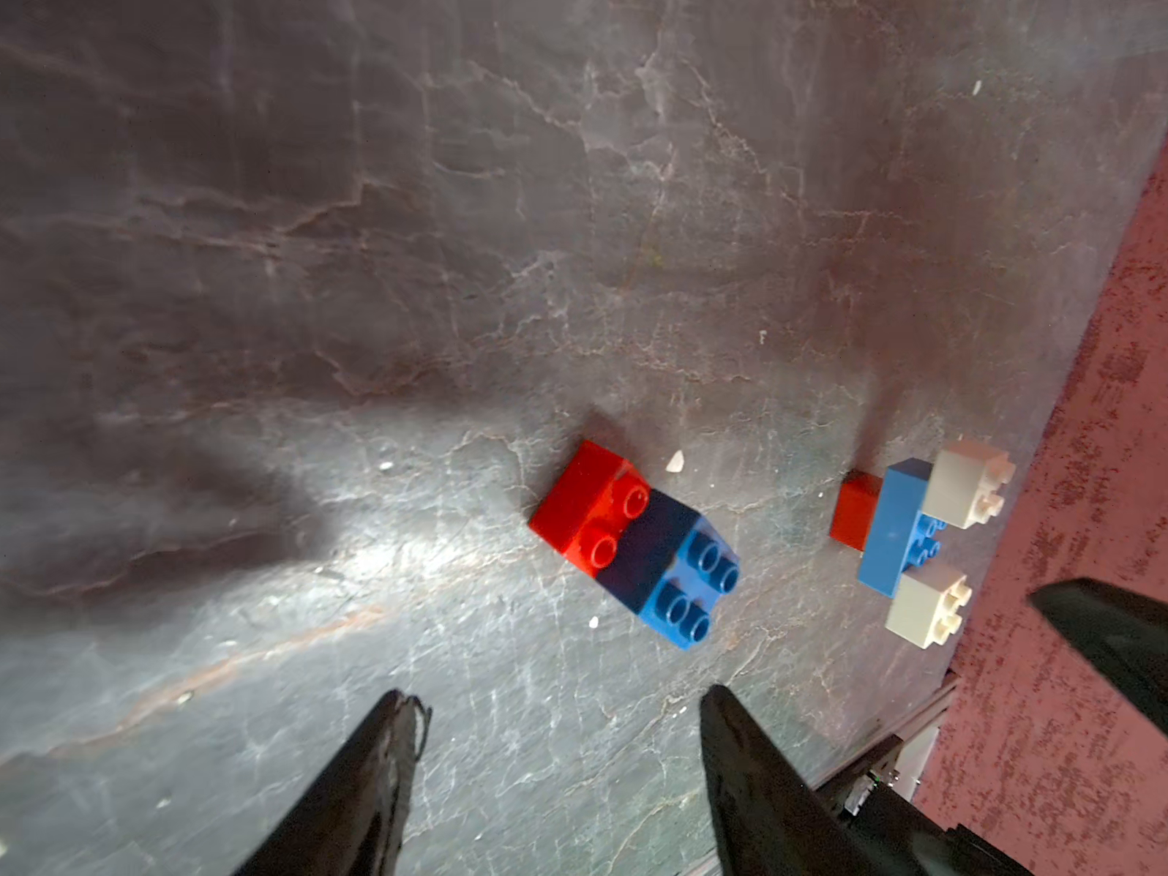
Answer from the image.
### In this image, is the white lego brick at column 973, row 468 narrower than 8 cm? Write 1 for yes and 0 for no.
1

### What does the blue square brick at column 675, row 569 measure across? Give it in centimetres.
3.5 cm.

